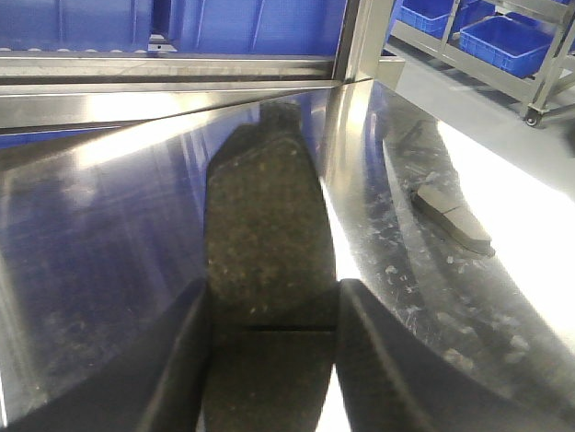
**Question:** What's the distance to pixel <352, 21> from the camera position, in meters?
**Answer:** 0.710m

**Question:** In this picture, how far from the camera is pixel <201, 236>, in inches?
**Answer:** 18.0in

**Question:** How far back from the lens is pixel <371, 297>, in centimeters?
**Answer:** 10.5cm

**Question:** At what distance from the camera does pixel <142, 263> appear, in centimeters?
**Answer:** 42.2cm

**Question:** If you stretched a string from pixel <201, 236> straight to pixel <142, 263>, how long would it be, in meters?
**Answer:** 0.065m

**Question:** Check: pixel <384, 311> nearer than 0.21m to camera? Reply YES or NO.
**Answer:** YES

